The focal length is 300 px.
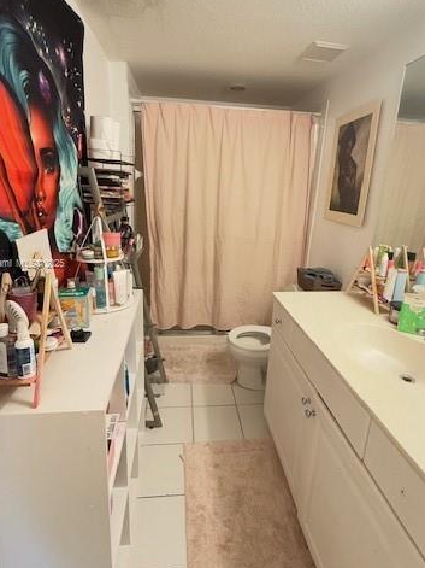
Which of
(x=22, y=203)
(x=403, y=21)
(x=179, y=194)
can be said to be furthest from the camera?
(x=179, y=194)

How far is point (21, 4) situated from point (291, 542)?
81.8 inches

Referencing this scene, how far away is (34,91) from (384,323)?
1.59 metres

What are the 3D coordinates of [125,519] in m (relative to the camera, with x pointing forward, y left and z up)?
(1.19, 0.33, -0.88)

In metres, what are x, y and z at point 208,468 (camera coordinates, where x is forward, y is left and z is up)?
(1.59, 0.02, -0.93)

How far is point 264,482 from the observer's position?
59.9 inches

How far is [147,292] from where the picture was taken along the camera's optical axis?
8.36 feet

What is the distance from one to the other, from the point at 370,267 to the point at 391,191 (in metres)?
0.40

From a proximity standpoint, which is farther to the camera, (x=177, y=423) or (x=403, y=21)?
(x=177, y=423)

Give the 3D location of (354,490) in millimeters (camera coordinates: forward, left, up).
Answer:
(902, -411, -589)

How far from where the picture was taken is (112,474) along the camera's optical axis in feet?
3.08

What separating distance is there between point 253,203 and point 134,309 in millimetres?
1448

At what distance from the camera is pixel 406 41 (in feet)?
4.37

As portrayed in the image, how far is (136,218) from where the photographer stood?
2.55 metres

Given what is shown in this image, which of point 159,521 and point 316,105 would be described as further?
point 316,105

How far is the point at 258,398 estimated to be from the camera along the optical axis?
2103 millimetres

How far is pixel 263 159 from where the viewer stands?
2.20 m

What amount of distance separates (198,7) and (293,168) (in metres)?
1.25

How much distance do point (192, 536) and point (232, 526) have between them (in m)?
0.17

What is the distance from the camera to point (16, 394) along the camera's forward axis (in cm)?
73

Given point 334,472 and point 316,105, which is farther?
point 316,105

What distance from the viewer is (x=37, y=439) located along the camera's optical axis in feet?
2.30

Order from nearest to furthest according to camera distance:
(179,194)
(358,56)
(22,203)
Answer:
1. (22,203)
2. (358,56)
3. (179,194)
